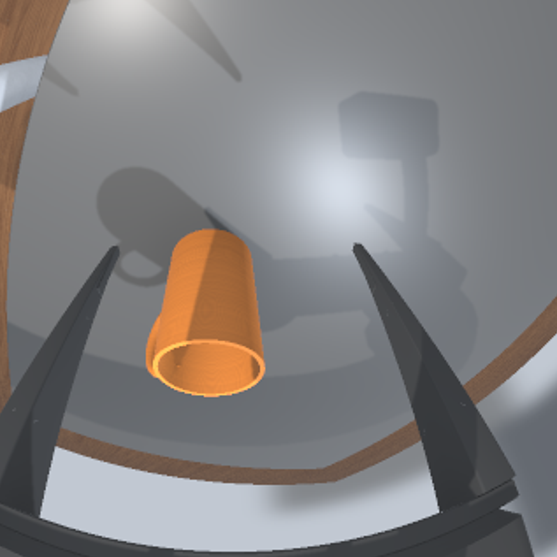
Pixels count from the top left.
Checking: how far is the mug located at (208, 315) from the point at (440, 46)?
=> around 24.5 cm
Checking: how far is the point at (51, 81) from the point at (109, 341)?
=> around 27.8 cm
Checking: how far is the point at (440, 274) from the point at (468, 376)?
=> around 38.3 cm
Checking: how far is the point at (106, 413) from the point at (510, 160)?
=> around 65.0 cm
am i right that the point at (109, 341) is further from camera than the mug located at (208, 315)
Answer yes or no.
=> yes
